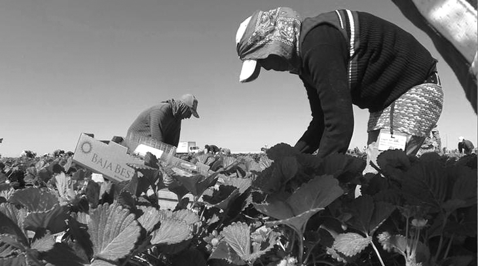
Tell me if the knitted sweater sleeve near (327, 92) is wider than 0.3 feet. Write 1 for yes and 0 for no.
1
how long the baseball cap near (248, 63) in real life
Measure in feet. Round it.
about 1 foot
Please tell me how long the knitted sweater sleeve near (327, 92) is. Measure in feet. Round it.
about 2 feet
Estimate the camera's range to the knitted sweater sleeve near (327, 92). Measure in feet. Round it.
about 7 feet
